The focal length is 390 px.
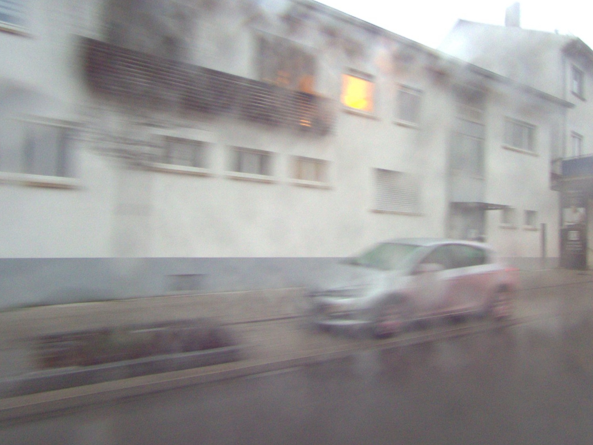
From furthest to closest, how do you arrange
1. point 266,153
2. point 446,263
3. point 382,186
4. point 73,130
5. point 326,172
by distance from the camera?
point 382,186 > point 326,172 > point 266,153 > point 73,130 > point 446,263

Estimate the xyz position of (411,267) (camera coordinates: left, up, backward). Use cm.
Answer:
(-187, -70, -629)

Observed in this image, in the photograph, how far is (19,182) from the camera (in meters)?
7.55

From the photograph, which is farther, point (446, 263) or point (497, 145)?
point (497, 145)

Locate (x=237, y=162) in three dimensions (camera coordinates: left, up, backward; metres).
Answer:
(1.82, 1.76, -12.06)

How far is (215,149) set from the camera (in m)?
9.52

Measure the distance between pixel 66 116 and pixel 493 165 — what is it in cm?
1442

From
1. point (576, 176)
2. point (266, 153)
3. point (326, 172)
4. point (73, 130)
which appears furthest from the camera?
point (576, 176)

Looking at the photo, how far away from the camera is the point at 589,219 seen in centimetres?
1822

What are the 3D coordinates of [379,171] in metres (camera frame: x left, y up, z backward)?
(-2.65, 1.55, -12.33)

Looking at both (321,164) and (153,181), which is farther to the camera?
(321,164)

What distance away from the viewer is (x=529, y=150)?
54.2 feet

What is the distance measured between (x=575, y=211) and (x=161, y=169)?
1735 cm

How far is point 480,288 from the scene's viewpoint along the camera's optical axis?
6954 millimetres

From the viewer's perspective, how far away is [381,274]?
603cm

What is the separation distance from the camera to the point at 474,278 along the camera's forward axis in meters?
6.80

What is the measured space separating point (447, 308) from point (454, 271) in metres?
0.61

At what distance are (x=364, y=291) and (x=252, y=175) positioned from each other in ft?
17.2

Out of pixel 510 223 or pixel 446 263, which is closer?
pixel 446 263

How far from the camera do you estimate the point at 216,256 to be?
9.47 metres

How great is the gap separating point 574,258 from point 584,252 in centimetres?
201

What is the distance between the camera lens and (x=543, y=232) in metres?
17.1

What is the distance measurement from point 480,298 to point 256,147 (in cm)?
622
